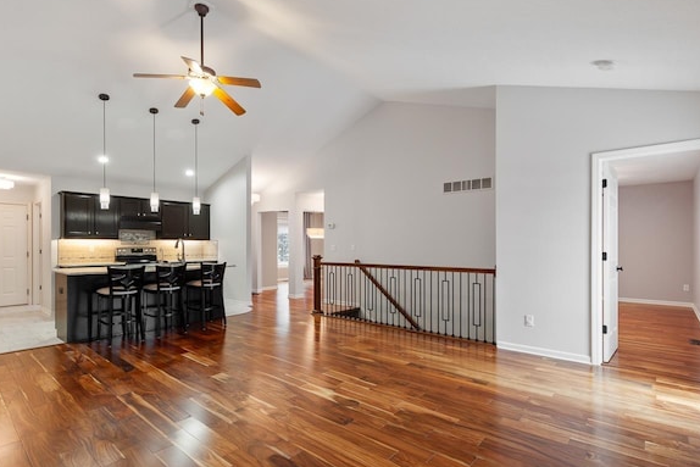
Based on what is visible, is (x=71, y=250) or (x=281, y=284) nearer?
(x=71, y=250)

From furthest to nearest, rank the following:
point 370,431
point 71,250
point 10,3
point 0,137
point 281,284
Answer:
1. point 281,284
2. point 71,250
3. point 0,137
4. point 10,3
5. point 370,431

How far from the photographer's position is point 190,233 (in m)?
8.30

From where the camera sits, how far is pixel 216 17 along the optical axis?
4254mm

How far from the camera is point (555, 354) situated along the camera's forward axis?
420cm

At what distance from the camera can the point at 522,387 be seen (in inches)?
132

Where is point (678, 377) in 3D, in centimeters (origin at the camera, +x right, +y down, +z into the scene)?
(312, 137, 365)

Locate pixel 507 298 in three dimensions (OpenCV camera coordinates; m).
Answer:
(1.89, 0.78, 4.56)

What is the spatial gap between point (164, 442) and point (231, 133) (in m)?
5.50

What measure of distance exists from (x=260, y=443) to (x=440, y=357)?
7.98 feet

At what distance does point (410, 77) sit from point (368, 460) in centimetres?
436

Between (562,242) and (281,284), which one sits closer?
(562,242)

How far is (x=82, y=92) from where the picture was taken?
16.1 feet

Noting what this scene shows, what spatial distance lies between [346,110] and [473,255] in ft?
11.8

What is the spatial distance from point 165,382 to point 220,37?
3.98 metres

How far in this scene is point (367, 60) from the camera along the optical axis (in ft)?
15.1

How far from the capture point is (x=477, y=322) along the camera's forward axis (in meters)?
6.22

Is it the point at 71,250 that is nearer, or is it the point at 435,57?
the point at 435,57

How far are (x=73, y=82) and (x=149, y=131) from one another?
1.45m

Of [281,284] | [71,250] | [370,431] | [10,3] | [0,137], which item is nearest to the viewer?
[370,431]

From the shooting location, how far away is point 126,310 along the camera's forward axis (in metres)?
4.99

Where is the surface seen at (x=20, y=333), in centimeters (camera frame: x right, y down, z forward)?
(-482, 146, 523)

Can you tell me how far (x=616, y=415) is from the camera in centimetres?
284
